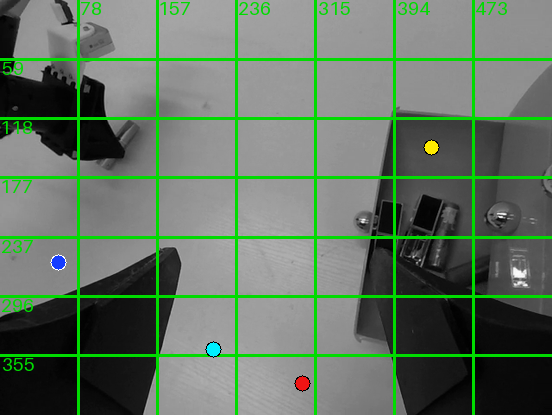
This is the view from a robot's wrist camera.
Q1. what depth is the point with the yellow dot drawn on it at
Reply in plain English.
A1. 340 mm or so.

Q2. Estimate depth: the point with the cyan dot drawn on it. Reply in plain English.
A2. 387 mm from the camera.

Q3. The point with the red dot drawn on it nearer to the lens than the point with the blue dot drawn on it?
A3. Yes

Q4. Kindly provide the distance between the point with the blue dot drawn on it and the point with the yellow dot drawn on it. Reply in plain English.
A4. 495 mm

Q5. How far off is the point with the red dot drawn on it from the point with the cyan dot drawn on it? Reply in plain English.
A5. Roughly 106 mm.

